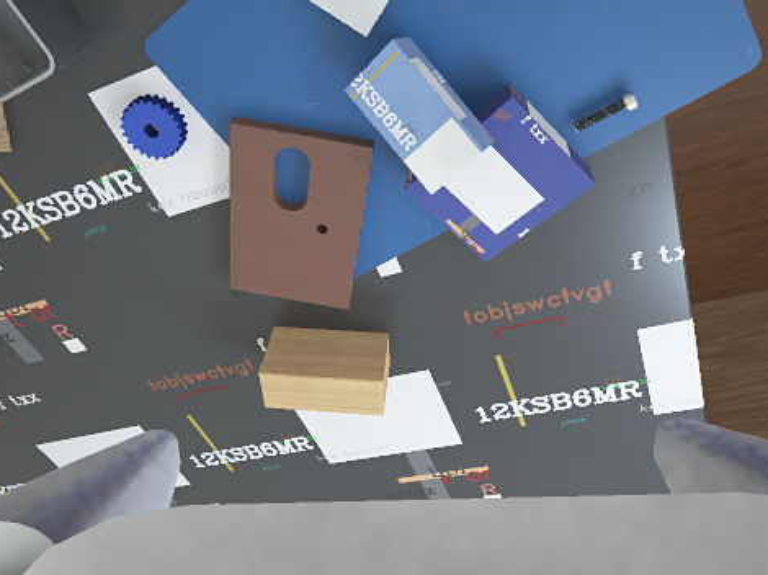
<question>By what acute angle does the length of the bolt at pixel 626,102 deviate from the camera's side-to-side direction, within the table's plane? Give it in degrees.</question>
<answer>33</answer>
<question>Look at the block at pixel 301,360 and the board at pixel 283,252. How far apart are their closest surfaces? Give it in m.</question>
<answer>0.034</answer>
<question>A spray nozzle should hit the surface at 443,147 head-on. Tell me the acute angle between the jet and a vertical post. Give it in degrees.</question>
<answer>21</answer>
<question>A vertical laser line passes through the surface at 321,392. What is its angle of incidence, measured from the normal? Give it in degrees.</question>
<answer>0</answer>
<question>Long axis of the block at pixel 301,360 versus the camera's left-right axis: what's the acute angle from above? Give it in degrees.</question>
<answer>0</answer>
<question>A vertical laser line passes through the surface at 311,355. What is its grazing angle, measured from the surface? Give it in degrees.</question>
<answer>0</answer>
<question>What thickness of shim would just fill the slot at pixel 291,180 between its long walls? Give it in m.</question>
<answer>0.025</answer>
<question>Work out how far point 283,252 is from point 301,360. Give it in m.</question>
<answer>0.093</answer>
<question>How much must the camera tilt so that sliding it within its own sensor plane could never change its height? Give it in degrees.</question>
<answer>39</answer>
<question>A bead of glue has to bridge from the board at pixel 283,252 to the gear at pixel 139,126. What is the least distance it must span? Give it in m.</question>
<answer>0.034</answer>
